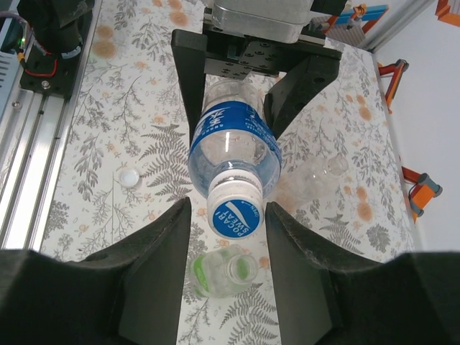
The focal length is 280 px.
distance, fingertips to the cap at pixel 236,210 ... 7 millimeters
